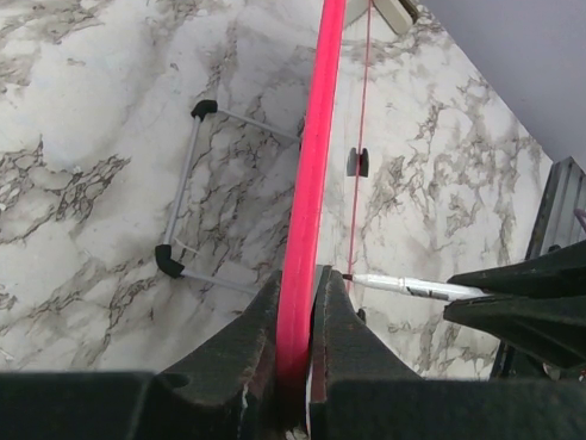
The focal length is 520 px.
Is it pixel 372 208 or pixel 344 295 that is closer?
pixel 344 295

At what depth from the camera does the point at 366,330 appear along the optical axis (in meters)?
0.096

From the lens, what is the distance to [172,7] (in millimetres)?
460

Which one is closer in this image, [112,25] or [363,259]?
[112,25]

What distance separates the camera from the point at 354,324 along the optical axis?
9.9 centimetres

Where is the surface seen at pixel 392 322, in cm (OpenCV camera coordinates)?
(9.0, 9.2, 45.9)

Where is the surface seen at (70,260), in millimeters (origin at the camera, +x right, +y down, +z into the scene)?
(-138, 25, 331)

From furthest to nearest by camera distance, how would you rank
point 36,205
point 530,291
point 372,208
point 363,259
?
point 372,208 → point 363,259 → point 36,205 → point 530,291

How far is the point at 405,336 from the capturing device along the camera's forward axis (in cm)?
46.2

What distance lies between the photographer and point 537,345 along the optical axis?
0.938ft

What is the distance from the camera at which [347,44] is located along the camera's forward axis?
588mm

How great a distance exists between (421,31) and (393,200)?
0.309m

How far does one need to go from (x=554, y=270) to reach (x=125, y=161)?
11.44 inches

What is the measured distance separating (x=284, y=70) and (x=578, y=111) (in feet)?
1.683

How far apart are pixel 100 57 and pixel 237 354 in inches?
14.61

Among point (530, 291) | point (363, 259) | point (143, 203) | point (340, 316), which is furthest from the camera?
point (363, 259)

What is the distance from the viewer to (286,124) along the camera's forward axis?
48.3cm

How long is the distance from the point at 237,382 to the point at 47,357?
27.2 cm

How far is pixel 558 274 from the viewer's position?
0.866 ft

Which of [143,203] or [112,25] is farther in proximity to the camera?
[112,25]

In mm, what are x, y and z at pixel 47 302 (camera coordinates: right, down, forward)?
(-145, 49, 314)

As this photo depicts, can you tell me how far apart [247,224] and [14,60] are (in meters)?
0.198

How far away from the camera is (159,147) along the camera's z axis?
0.397 m
